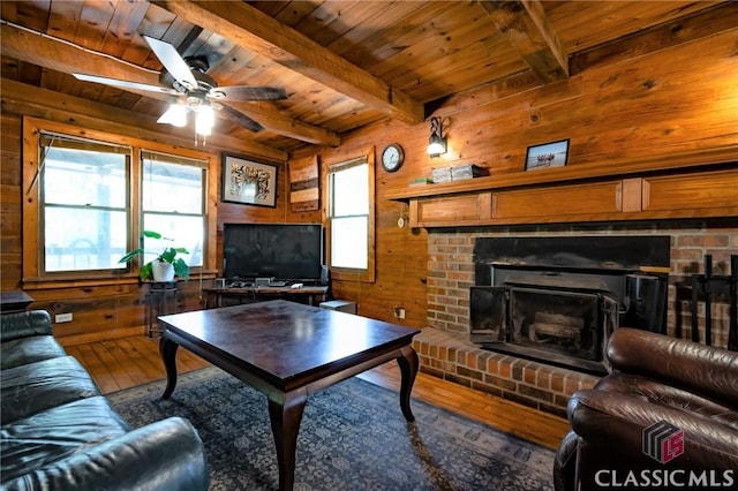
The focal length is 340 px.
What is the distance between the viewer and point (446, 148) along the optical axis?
10.5 feet

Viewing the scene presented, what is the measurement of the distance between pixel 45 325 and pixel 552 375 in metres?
3.13

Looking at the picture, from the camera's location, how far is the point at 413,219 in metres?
3.09

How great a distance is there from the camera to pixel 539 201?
2.41 metres

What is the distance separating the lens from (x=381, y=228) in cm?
376

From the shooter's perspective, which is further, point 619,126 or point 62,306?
point 62,306

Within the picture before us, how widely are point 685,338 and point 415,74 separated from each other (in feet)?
8.37

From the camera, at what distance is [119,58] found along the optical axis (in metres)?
2.52

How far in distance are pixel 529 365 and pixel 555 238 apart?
916mm

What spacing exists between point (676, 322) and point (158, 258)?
14.2ft

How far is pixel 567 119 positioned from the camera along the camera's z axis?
8.30 feet

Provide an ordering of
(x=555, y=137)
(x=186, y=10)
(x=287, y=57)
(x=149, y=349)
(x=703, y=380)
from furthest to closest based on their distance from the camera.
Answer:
(x=149, y=349)
(x=555, y=137)
(x=287, y=57)
(x=186, y=10)
(x=703, y=380)

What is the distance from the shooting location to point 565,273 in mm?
2418

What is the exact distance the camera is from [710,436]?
814 millimetres

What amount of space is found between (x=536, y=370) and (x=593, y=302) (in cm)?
57

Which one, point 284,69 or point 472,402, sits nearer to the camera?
point 472,402

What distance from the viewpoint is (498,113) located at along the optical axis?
287 cm

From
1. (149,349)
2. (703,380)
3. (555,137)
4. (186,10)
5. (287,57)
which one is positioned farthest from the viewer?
(149,349)

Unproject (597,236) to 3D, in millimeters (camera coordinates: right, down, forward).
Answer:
(1532, -58, 2287)

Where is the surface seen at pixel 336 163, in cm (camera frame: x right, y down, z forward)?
(-41, -103, 427)

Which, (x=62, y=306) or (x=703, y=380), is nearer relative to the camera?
(x=703, y=380)

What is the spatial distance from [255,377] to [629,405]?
4.35 ft

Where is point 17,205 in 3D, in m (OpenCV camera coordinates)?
(-3.14, -0.36, 3.06)
